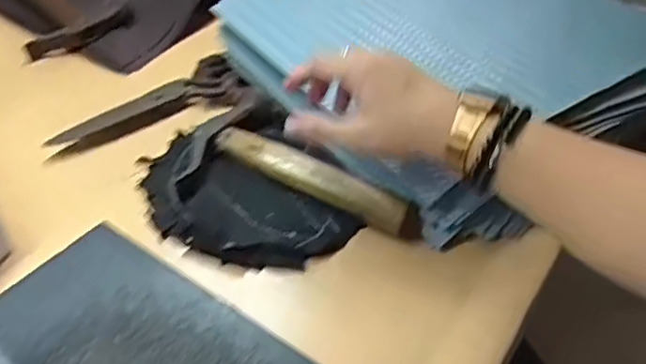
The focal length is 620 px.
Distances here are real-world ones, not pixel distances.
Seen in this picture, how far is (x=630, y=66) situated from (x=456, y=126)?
21.67 inches

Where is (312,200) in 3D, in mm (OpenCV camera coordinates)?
(-9, 15, 509)

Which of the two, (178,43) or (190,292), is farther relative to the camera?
(178,43)

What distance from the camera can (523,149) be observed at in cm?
39.8

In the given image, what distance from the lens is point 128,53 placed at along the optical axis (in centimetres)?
72.1

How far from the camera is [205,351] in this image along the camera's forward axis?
393mm

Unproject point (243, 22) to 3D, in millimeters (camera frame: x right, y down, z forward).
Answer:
(-77, -155, 600)

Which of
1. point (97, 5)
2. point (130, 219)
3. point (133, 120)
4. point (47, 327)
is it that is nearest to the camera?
point (47, 327)

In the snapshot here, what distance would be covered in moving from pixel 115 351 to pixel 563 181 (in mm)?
305

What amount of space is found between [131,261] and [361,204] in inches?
7.16

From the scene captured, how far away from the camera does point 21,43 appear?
622mm

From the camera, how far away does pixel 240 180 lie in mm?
521

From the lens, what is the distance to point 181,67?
64.2 centimetres

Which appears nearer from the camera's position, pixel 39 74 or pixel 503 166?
pixel 503 166

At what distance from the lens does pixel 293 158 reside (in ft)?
1.695

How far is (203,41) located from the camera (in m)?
0.654

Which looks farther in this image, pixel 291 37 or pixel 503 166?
pixel 291 37

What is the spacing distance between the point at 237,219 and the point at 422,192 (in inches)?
5.87

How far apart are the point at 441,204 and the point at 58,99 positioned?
39.4cm

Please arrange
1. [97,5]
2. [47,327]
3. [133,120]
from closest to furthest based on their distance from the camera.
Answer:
[47,327]
[133,120]
[97,5]

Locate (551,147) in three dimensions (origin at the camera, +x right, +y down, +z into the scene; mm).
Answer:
(146, -22, 395)

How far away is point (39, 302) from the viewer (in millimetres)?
397

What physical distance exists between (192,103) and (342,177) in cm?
18.1
